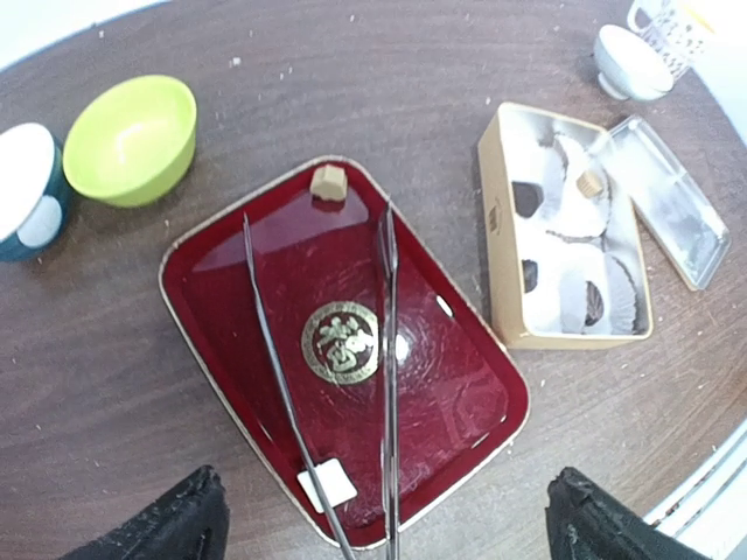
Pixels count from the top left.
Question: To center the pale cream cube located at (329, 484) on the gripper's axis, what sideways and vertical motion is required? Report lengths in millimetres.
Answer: left: 35, down: 109

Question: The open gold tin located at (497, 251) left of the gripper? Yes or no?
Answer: no

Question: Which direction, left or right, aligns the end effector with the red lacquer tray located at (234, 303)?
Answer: left

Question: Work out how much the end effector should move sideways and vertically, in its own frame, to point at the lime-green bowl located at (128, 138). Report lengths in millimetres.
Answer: left: 221, up: 94

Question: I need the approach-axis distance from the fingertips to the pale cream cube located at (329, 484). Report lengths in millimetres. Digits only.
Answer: 86

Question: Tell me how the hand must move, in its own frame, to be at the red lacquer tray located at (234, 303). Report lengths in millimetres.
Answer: left: 106, down: 27, forward: 166

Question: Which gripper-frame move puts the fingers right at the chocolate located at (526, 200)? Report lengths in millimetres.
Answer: right: 112, up: 31, forward: 238

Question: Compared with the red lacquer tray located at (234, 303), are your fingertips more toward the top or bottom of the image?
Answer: bottom

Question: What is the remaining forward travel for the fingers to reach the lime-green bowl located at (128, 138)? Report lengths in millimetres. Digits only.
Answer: 235

